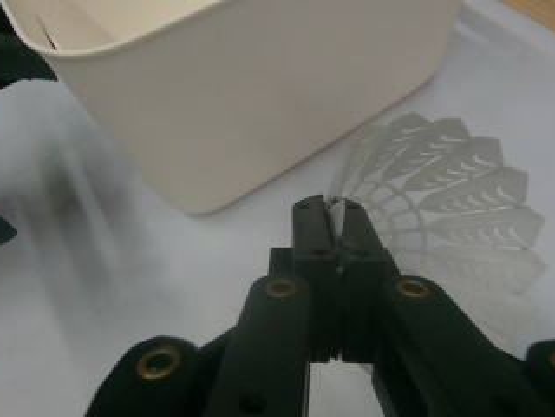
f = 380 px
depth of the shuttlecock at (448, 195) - 0.158 metres
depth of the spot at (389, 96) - 0.271 metres
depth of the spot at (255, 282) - 0.074 metres
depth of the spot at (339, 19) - 0.184 metres
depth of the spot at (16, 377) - 0.233 metres
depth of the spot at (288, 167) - 0.267 metres
